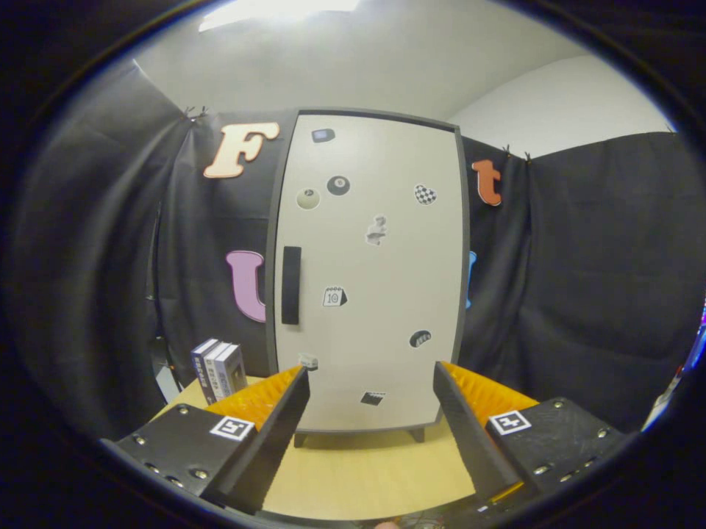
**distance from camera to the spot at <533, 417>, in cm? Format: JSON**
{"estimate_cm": 5.5}

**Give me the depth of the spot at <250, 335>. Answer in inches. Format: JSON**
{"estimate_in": 31.2}

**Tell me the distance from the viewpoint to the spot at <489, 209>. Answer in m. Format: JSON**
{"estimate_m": 0.978}

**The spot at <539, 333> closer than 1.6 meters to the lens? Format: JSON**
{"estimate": true}

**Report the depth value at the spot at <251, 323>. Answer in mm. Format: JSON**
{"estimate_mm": 795}

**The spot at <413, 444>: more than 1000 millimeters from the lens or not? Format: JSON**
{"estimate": false}

